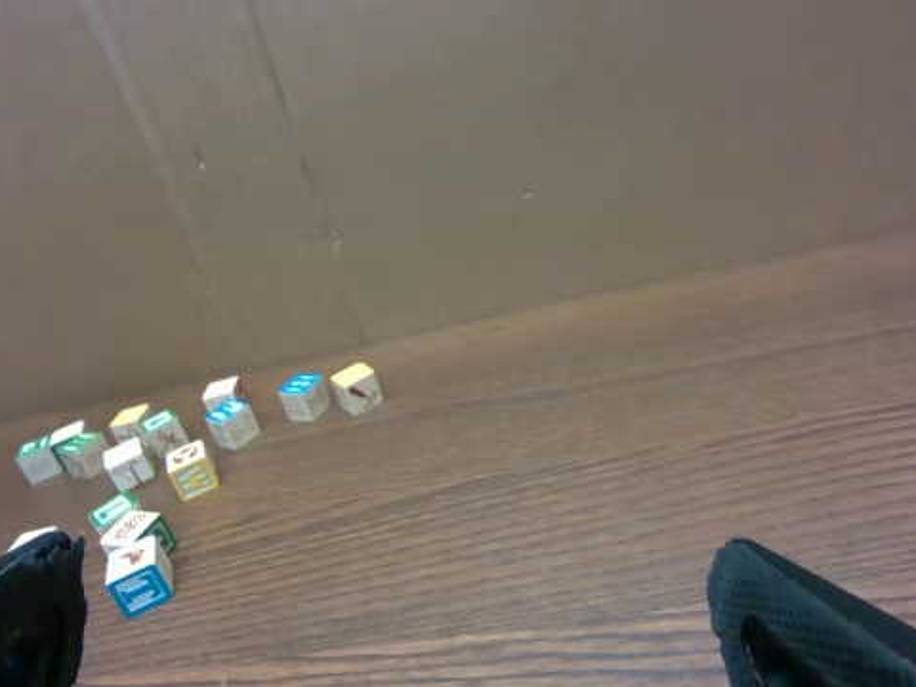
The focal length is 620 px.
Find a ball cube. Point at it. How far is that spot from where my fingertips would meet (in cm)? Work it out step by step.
Where the fingertips would meet: pixel (412, 568), depth ≈ 9.5 cm
Ball cube: pixel (302, 392), depth ≈ 52.7 cm
Forward = object depth - fingertip depth = 52.7 - 9.5 = 43.2 cm
Right of the fingertips ≈ -9.5 cm
Down from the fingertips ≈ 0.9 cm
Total distance = √(forward² + right² + down²) = √(43.2² + (-9.5)² + 0.9²) = 44.2 cm
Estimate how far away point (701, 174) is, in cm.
55.2
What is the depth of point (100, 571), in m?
0.431
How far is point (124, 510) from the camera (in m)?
0.437
